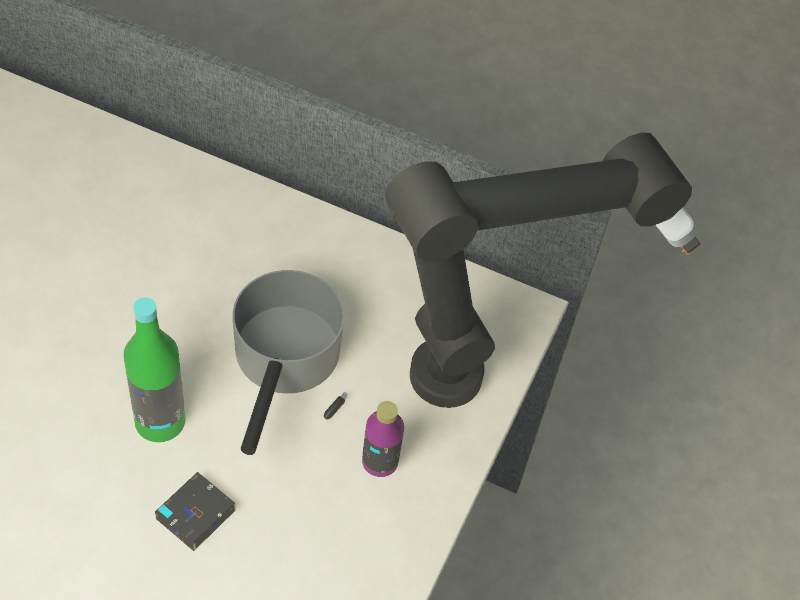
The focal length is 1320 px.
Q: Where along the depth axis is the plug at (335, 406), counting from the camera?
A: 2.02 meters
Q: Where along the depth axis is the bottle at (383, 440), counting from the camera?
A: 1.88 meters
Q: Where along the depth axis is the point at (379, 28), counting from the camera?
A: 3.73 meters
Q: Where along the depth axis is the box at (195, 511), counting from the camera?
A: 1.89 meters
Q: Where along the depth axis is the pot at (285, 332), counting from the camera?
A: 2.10 meters
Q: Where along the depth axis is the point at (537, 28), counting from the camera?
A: 3.78 meters
